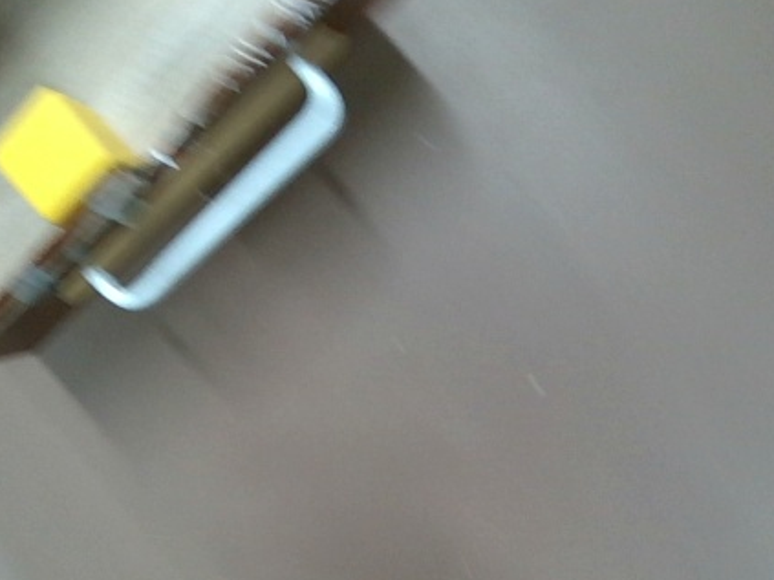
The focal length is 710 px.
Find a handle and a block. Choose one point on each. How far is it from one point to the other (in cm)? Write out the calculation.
Handle: at (229, 205), depth ≈ 38.7 cm
Block: at (59, 152), depth ≈ 36.4 cm
Difference in the image plane ≈ 8.7 cm
Depth difference = 38.7 − 36.4 = 2.3 cm
Straight-line distance = √(difference in the image plane² + depth difference²) = √(8.7² + 2.3²) = 9.0 cm
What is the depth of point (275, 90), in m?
0.37
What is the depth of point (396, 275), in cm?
51.6
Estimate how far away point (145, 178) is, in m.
0.37
